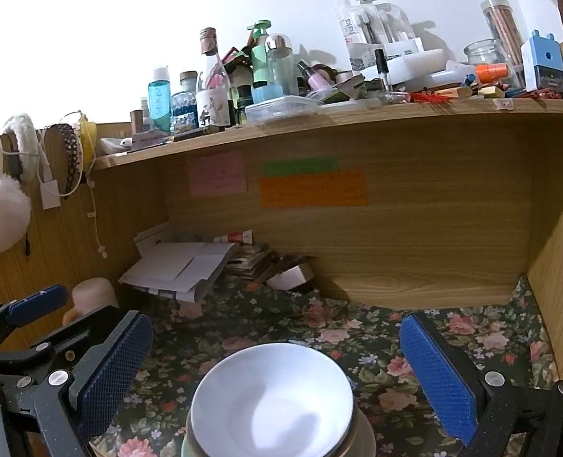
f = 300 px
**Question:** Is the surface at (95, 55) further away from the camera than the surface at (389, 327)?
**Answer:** yes

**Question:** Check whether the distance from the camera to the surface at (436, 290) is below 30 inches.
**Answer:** yes

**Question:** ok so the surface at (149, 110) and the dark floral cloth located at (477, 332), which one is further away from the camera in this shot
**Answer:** surface at (149, 110)

